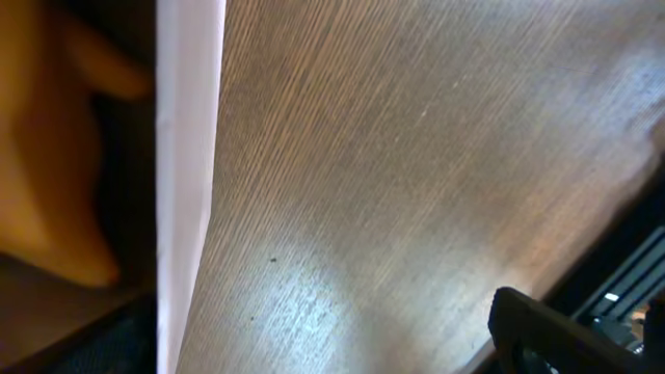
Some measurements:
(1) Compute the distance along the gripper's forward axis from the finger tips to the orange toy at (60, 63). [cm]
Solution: 4.3
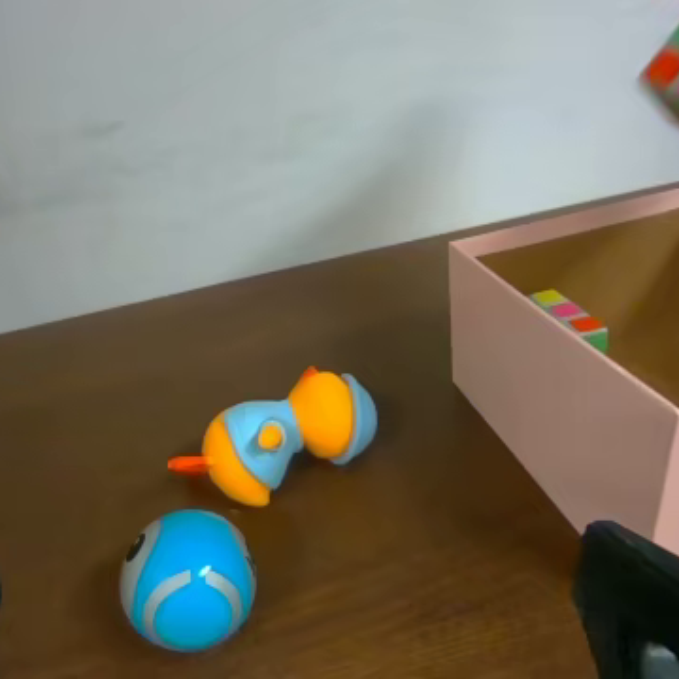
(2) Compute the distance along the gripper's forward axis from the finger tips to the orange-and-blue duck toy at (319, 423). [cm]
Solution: 22.0
